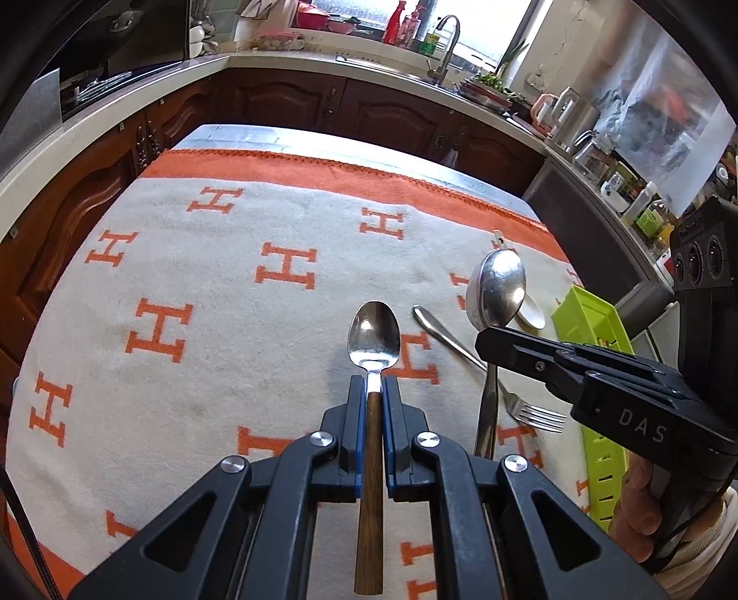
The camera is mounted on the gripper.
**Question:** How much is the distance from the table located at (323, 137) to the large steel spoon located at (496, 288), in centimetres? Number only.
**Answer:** 39.1

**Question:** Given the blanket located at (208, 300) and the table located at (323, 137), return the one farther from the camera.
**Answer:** table

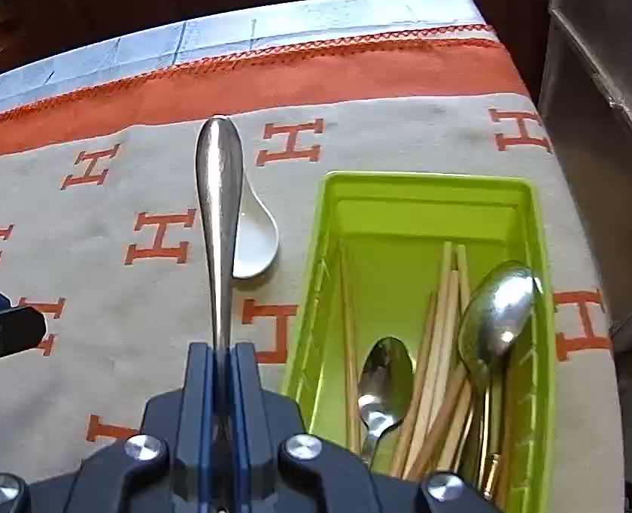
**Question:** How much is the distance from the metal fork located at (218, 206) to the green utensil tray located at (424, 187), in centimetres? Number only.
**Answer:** 13.8

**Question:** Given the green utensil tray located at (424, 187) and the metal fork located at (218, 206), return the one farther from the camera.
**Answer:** green utensil tray

